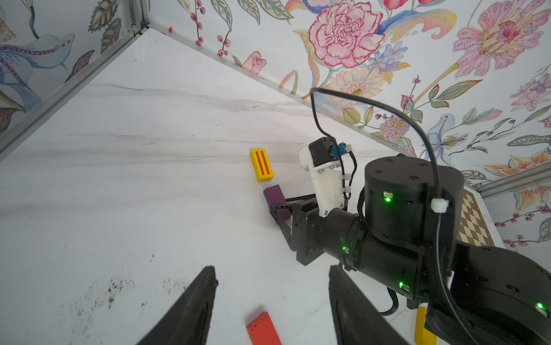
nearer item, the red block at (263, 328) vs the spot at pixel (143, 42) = the red block at (263, 328)
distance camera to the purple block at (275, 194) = 337 mm
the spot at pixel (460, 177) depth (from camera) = 148 mm
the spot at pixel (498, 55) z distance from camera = 419 mm
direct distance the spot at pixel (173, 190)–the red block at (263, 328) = 213 mm
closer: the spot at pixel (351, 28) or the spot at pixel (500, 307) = the spot at pixel (500, 307)
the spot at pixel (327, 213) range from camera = 232 mm
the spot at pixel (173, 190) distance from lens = 289 mm
